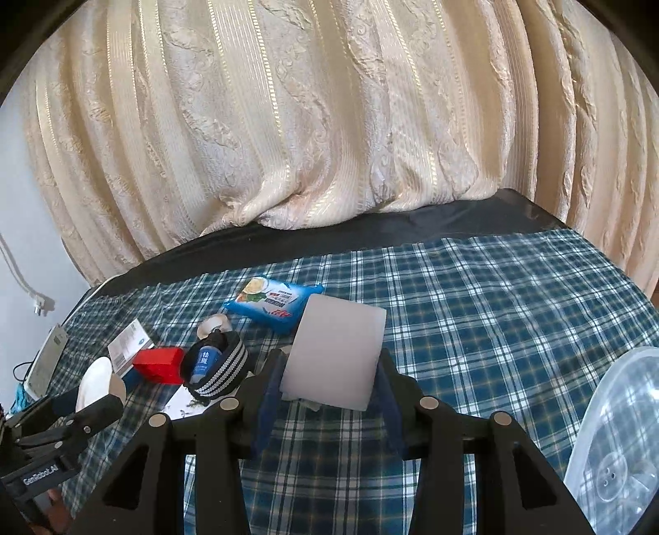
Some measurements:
The z-distance from the camera to the curtain located at <330, 124> is 34.3 cm.
The pale translucent rectangular block located at <336, 350> sits 11.4 cm from the camera.
The estimated depth of the point at <526, 339> from the camera is 15.5 cm.
In this image, the point at <188, 332> is behind the point at <444, 370> by roughly 9.8 cm.
